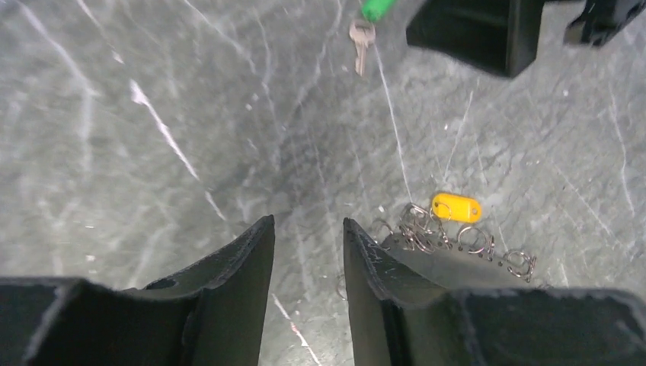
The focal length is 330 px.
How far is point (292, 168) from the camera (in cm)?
28.2
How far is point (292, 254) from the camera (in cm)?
27.3
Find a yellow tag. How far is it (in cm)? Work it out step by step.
Location: (454, 207)
Edges: (454, 221), (458, 195)
Span in the image = √((458 - 454)² + (221 - 195)²) = 26 px
Physical span ≈ 2.3 cm
Depth = focal length · physical span / span in the image = 330 · 2.3 / 26 = 29.2 cm
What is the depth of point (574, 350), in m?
0.030
